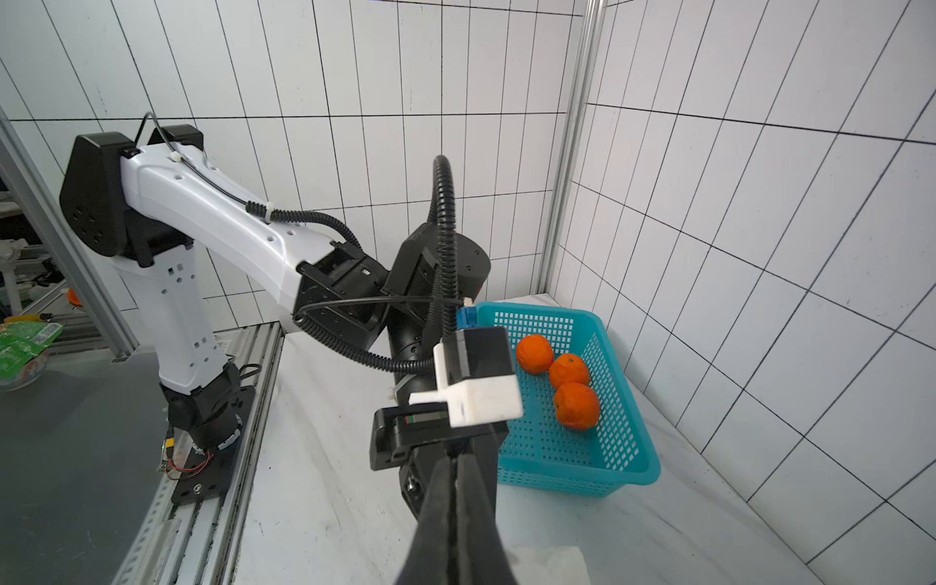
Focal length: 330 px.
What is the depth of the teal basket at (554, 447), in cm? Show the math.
Real size: about 33.0 cm
Edge pixels: (537, 305), (584, 494)
Apparent size = sqrt((584 - 537)^2 + (494 - 305)^2) = 195 px
Depth = focal length * real size / apparent size = 330 * 33.0 / 195 = 55.8 cm
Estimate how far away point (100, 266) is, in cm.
62.3
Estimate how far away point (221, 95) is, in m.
0.561
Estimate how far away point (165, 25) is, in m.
0.501
